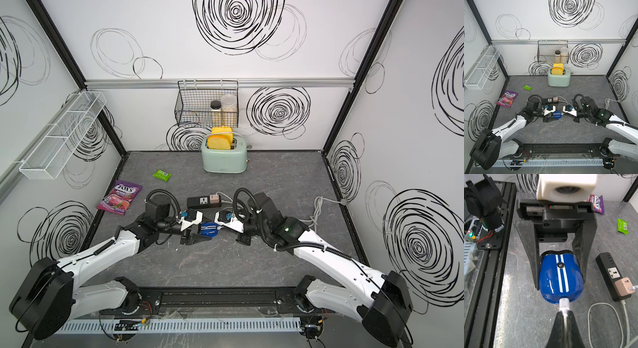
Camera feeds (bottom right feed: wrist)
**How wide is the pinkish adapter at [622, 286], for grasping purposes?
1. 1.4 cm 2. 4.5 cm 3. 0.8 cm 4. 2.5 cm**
2

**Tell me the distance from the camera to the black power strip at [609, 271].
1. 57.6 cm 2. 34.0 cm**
2

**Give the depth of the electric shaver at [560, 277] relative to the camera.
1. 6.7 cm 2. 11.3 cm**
2

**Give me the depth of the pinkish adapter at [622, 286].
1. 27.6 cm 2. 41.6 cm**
1

